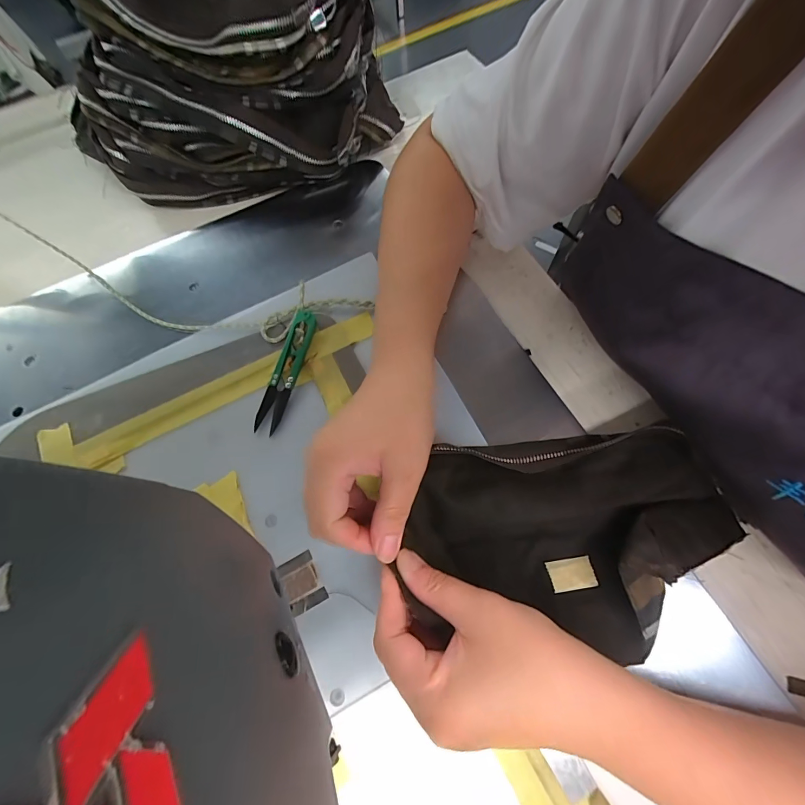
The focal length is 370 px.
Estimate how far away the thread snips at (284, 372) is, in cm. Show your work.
Opposite edges: (303, 308), (256, 432)
Real span ≈ 10.8 cm
Apparent span = √((303 − 256)² + (432 − 308)²) = 133 px
Depth = focal length × real span ÷ apparent span = 370 × 10.8 ÷ 133 = 30.0 cm
